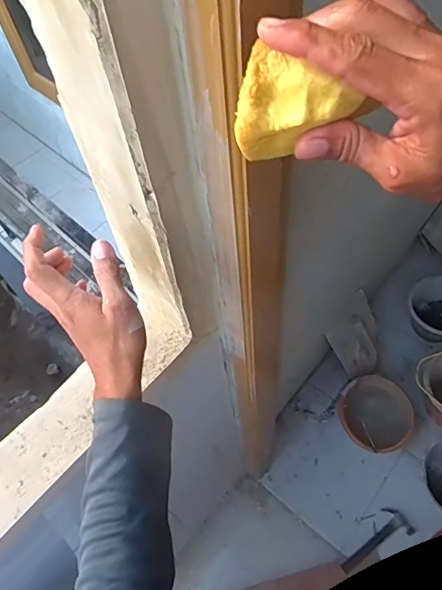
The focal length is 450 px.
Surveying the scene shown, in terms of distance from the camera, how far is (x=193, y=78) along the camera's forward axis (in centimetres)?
36.4

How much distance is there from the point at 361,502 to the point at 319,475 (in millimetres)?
144

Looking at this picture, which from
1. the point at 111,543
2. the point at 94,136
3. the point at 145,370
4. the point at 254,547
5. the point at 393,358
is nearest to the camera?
the point at 111,543

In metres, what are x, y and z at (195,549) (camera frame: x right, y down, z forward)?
(-0.077, 0.783, 1.388)

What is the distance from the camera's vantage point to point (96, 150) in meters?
0.43

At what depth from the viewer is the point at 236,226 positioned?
0.48m

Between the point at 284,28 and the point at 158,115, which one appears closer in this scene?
the point at 284,28

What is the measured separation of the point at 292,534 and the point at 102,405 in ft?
4.00

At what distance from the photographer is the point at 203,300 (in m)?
0.63

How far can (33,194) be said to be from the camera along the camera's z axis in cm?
129.9

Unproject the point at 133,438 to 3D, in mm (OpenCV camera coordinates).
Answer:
(-78, 127, 402)

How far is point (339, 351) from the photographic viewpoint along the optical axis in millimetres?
1504

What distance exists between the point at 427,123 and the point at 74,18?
0.820ft

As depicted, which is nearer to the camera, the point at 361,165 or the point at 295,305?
the point at 361,165

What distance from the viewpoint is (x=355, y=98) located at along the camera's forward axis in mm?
244

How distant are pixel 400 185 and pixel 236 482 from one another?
1401 mm

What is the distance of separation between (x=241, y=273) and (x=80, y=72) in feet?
0.90

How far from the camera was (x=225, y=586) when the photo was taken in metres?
1.35

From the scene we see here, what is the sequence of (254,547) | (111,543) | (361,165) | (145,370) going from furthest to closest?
(254,547)
(145,370)
(111,543)
(361,165)

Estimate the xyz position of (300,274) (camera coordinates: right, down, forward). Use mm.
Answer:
(280, -71, 1586)

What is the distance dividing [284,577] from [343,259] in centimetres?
101.5

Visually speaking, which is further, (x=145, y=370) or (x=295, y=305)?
(x=295, y=305)

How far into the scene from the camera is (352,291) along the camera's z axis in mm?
1590
